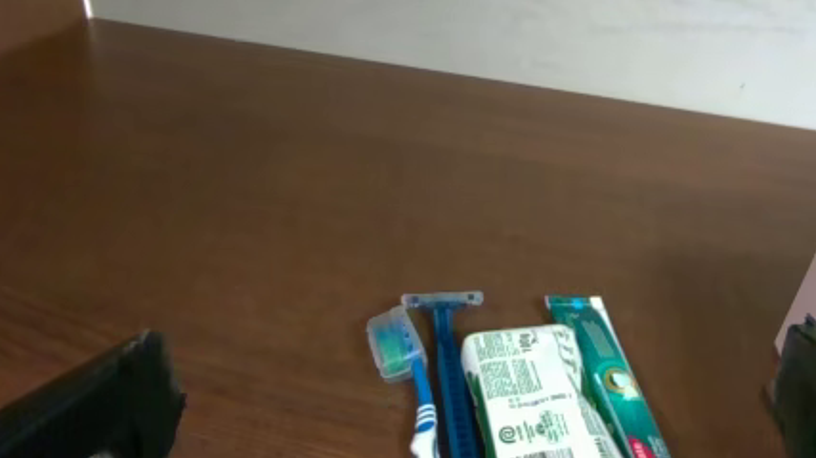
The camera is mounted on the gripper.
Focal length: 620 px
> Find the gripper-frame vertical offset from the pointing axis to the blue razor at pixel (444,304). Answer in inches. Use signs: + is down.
6.3
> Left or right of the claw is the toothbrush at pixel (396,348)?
left
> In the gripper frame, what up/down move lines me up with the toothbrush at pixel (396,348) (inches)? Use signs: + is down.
6.2
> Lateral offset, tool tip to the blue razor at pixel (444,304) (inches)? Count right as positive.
-0.7
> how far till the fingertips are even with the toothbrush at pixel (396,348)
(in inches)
6.4
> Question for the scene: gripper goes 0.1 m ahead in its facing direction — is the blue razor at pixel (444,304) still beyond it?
yes
